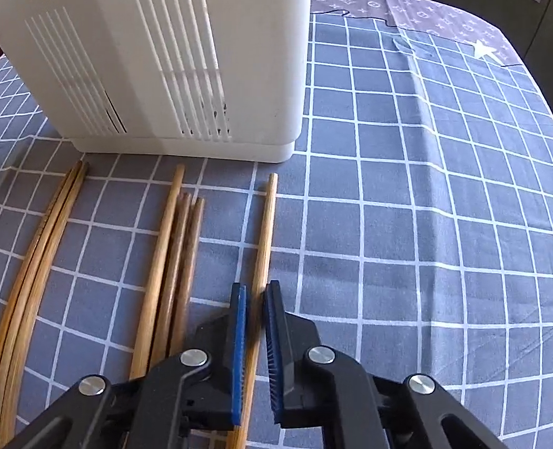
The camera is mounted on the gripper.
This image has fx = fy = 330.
Prompt: Can you tell me which is farther away, the surface at (88, 89) or the surface at (425, 77)? Tell me briefly.
Response: Looks like the surface at (425, 77).

Prompt: depth of the surface at (464, 137)
Answer in a sentence.
Response: It's about 17.2 cm away.

Prompt: What is the Euclidean distance between the surface at (166, 253) and the surface at (213, 346)? Tell me briefly.
Response: About 6.3 cm.

Prompt: Which is farther away in this picture, the surface at (166, 253) or the surface at (100, 28)? Tell me briefly.
Response: Farther: the surface at (166, 253)

Prompt: I want the one farther from the camera, the surface at (213, 346) or the surface at (417, 69). Answer in a sentence.
Response: The surface at (417, 69), it's more distant.

Prompt: Next, the distance between the surface at (100, 28) and the surface at (425, 77). Tell me briefly.
Response: approx 20.4 cm

Prompt: How far is the surface at (417, 69) to the surface at (88, 89)? Tell me briefly.
Response: ~21.1 cm

